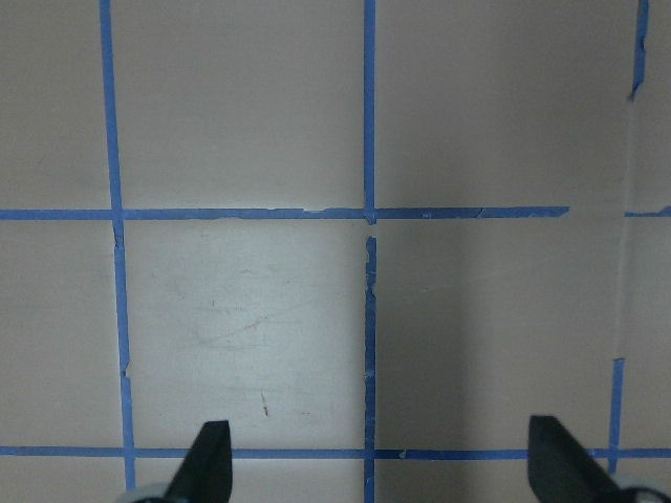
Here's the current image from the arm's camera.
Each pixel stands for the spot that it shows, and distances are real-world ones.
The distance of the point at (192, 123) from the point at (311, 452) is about 341 mm.
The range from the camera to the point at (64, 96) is 451 mm.
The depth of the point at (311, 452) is 487 mm.
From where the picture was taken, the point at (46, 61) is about 448 mm away.
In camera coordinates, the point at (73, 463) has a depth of 492 mm.
